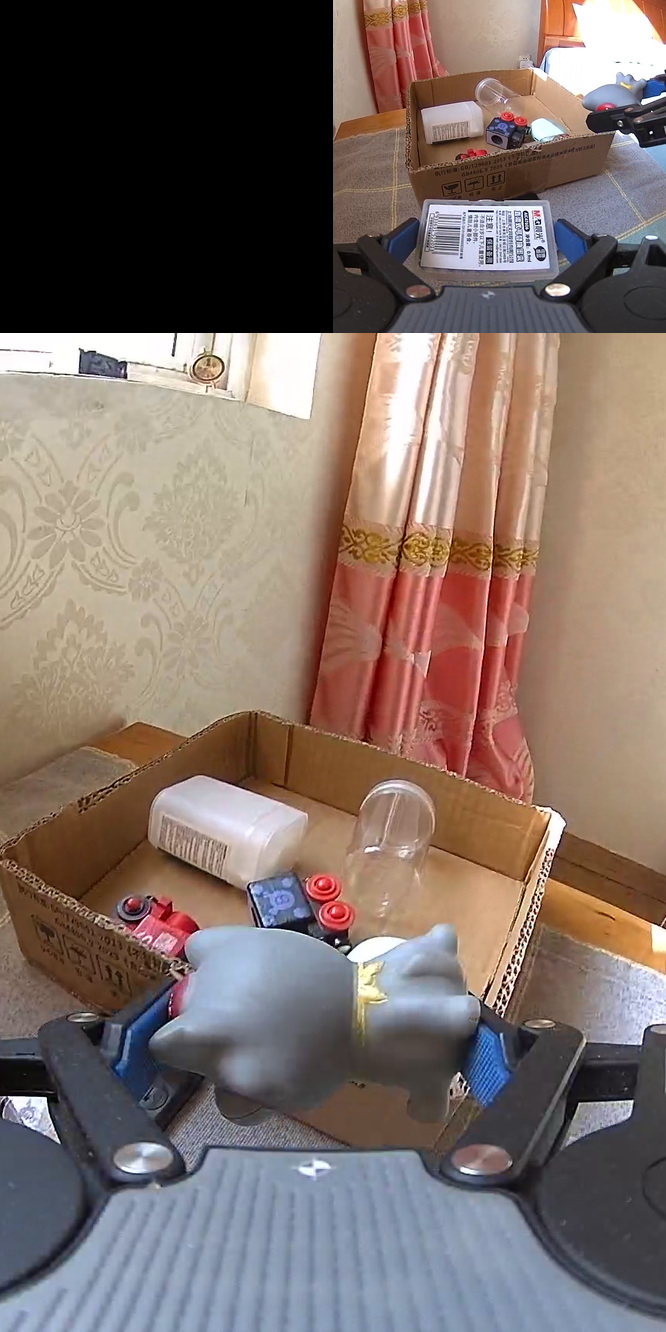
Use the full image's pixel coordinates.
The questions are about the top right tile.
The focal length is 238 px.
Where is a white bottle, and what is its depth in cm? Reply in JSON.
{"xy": [453, 122], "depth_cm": 31.6}
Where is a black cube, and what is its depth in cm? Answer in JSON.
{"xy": [506, 133], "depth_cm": 31.4}
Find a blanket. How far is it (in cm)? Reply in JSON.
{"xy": [357, 174], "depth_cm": 31.1}
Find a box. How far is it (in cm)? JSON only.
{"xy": [510, 174], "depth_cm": 25.6}
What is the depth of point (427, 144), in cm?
33.7
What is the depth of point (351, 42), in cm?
55.2
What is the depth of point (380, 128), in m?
0.41
